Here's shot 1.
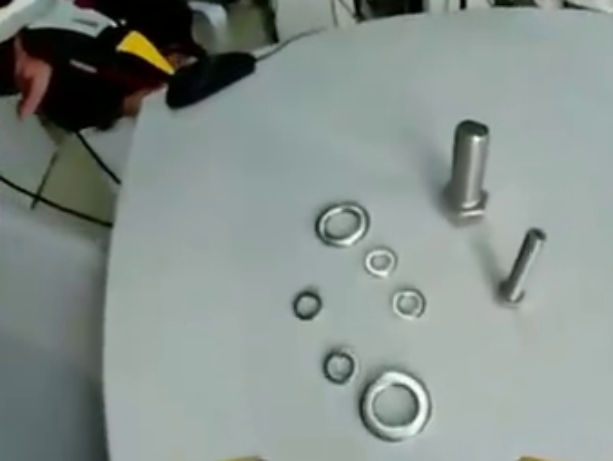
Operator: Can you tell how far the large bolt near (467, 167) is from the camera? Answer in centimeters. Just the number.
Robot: 20.5
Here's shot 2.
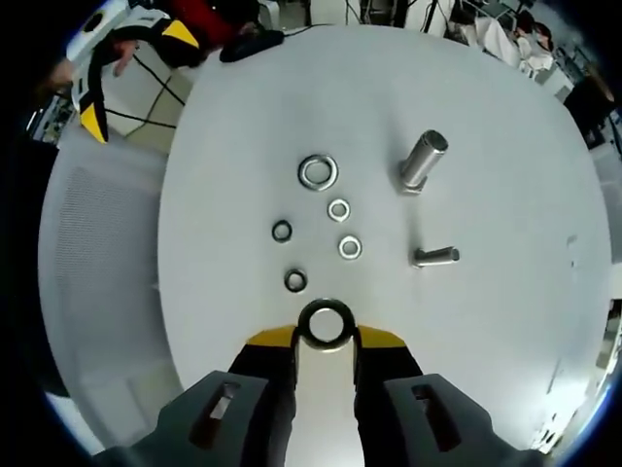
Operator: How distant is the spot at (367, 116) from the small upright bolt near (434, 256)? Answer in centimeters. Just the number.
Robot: 15.7
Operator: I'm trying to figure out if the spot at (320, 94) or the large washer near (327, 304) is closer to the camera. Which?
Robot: large washer near (327, 304)
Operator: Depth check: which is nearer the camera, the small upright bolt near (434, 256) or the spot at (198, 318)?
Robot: small upright bolt near (434, 256)
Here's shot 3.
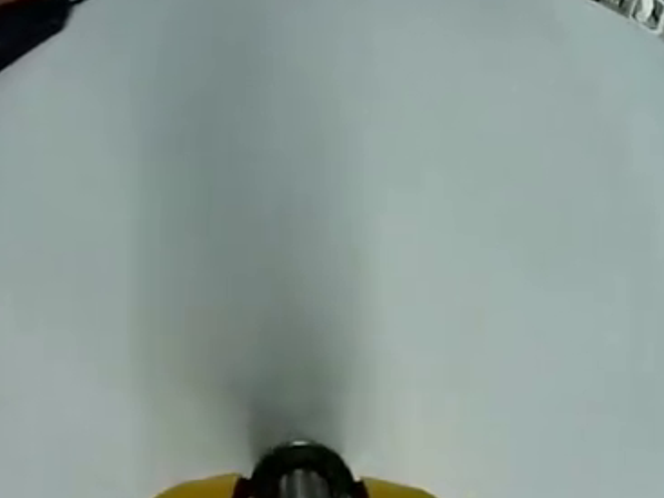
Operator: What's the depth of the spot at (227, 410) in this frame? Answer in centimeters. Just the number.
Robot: 11.9
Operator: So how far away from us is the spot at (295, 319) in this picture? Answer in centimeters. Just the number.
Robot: 13.2
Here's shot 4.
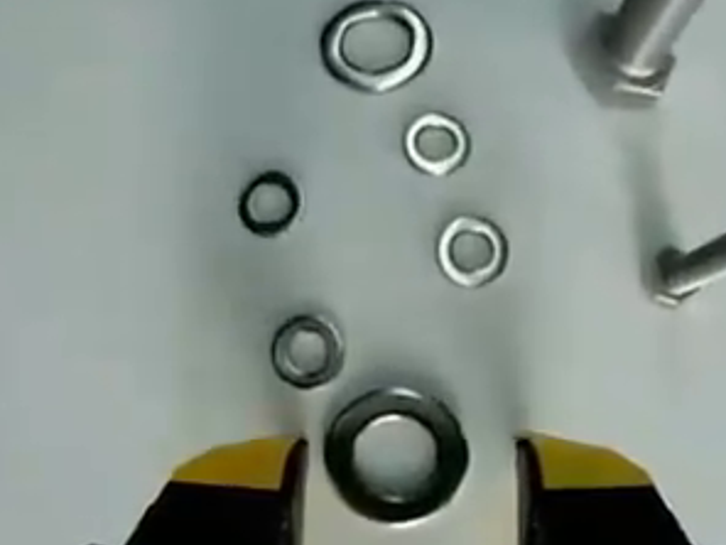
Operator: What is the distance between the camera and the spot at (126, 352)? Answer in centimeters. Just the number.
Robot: 14.2
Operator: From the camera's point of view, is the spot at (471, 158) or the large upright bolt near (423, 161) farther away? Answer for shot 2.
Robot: spot at (471, 158)
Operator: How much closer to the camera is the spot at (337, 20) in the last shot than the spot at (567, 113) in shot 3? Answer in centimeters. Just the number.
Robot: 2.9
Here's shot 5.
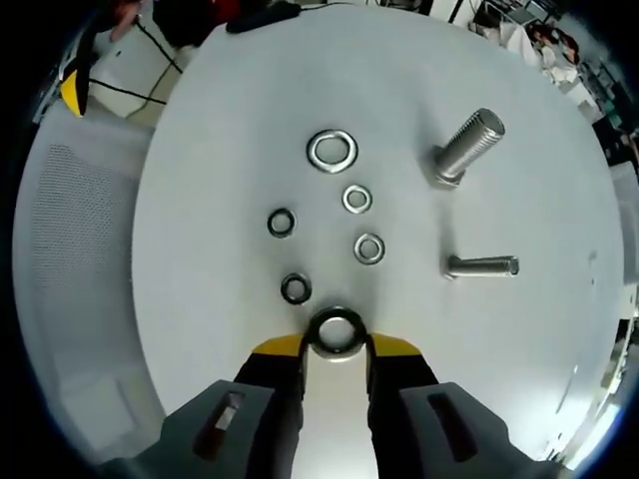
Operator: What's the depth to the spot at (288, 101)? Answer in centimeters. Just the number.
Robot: 14.5
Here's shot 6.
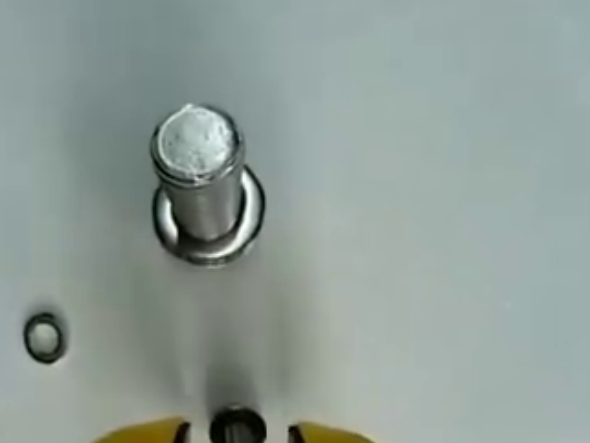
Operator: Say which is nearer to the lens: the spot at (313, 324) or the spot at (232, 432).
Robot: spot at (232, 432)
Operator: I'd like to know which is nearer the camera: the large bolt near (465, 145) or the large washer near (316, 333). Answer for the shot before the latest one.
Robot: large bolt
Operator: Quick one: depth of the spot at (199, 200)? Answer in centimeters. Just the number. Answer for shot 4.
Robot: 14.9
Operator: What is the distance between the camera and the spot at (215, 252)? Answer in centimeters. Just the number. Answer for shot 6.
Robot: 11.4
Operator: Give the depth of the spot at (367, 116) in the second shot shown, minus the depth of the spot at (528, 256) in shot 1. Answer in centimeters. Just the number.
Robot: 3.2
